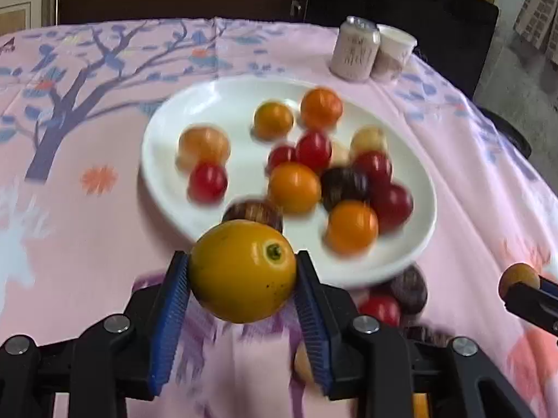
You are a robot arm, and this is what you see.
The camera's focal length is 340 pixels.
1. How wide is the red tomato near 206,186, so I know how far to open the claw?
2.8cm
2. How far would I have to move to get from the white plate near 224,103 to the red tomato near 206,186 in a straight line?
13.3cm
